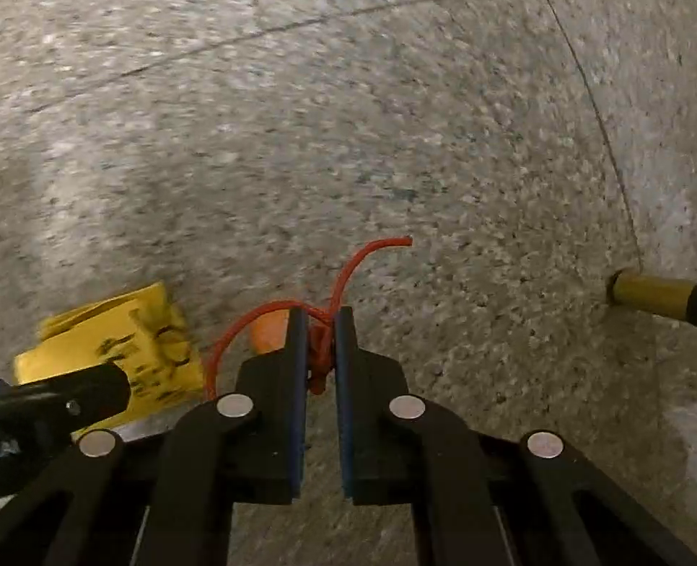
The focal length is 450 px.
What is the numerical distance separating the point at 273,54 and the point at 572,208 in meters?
0.200

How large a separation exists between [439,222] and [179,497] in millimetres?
203

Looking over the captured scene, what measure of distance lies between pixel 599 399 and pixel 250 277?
0.225 metres

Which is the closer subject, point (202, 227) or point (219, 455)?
point (219, 455)

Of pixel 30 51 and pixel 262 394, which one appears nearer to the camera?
pixel 262 394

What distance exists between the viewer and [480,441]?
0.260 feet

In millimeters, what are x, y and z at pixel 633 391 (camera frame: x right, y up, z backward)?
(186, -79, -244)

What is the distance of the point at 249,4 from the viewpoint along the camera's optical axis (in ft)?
0.750

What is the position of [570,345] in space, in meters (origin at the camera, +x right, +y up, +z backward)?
(0.131, -0.042, -0.241)

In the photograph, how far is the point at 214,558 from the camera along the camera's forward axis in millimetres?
53

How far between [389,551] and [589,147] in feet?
0.909

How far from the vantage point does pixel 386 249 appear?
235 mm

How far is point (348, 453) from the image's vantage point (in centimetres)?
8.0

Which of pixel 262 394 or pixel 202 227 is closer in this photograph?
pixel 262 394

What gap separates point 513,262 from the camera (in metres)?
0.239

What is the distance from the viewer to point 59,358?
0.179 meters

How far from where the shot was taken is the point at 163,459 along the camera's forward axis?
6.6cm

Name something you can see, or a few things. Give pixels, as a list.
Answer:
- red tie (318, 316)
